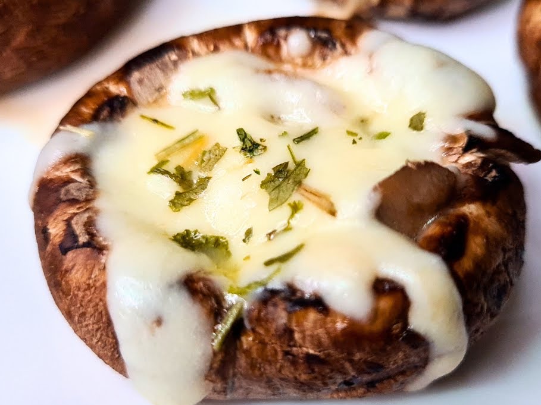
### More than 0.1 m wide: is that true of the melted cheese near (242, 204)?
No.

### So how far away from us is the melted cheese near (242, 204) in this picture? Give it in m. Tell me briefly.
In camera coordinates, the melted cheese near (242, 204) has a depth of 0.11 m.

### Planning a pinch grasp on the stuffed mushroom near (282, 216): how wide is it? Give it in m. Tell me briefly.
A grasp on the stuffed mushroom near (282, 216) requires a jaw opening of about 0.05 m.

